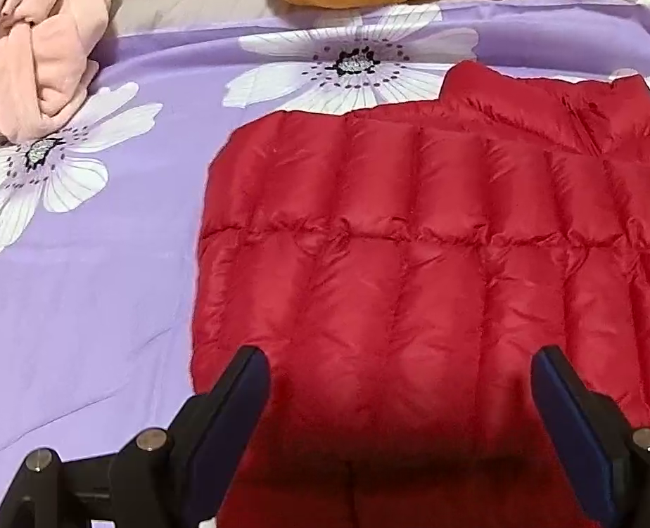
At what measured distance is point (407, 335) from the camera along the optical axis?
153 millimetres

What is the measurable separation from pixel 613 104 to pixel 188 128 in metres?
0.346

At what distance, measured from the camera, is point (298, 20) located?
374mm

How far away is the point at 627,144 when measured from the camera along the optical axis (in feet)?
0.798

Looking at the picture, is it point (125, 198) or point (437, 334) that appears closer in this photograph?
point (437, 334)

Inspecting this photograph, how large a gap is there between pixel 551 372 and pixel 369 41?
0.357 metres

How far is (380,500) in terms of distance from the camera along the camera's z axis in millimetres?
135

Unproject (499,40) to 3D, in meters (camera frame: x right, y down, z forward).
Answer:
(0.155, -0.209, 0.340)

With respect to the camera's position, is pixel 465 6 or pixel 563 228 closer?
pixel 563 228

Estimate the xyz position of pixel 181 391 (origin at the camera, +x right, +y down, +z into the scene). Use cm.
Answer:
(-7.3, 6.3, 20.1)

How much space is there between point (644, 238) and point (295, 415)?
16.0 centimetres

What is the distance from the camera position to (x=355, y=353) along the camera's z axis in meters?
0.154

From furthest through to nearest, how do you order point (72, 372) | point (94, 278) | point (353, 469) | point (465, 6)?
1. point (465, 6)
2. point (94, 278)
3. point (72, 372)
4. point (353, 469)

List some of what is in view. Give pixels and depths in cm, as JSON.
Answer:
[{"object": "bed", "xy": [53, 307], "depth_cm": 24.3}, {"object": "jacket", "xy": [476, 273], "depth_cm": 15.8}]

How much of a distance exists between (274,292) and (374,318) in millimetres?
40

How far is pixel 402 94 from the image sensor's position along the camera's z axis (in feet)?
1.116

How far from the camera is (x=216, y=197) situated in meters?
0.190

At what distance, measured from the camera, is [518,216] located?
16.5 centimetres
